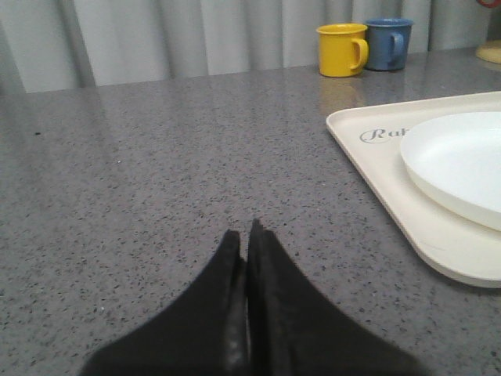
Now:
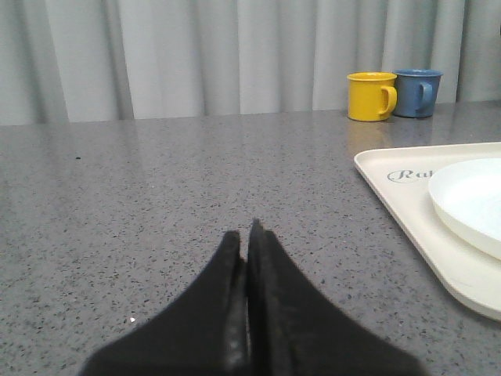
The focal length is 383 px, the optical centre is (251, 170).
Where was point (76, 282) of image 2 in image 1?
[42, 271]
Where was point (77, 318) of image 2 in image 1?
[45, 310]
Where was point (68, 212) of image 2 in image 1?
[29, 195]
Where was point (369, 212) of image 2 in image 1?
[342, 177]
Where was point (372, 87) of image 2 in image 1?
[342, 40]
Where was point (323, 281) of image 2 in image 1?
[297, 253]
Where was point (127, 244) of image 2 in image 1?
[95, 226]
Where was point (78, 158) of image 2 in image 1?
[38, 134]
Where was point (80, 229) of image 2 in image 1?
[43, 214]
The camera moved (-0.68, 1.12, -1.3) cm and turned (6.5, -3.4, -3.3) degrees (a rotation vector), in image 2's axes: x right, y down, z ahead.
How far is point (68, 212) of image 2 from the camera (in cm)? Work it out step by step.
In image 1: (29, 195)
Lens distortion: small
Without the rotation = (29, 195) rotated by (-6.5, 3.4, 3.3) degrees = (54, 226)
Disparity in x = 54 − 68 = -14 px
Pixels from centre = 54 − 251 = -197 px
Depth = (focal length × move right − pixels from centre × move ahead) / disparity = (383 × (-0.68) − (-197) × (-1.3)) / (-14) = (-260.44 − 256.1) / (-14) = -516.54 / (-14) = 36.9 cm
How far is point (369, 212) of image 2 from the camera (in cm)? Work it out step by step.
In image 1: (342, 177)
Lens distortion: small
Without the rotation = (342, 177) rotated by (-6.5, 3.4, 3.3) degrees = (366, 227)
Disparity in y = 227 − 212 = 15 px
Pixels from centre = 227 − 170 = 57 px
Depth = (focal length × move down − pixels from centre × move ahead) / disparity = (383 × 1.12 − 57 × (-1.3)) / 15 = (428.96 − (-74.1)) / 15 = 503.06 / 15 = 33.5 cm
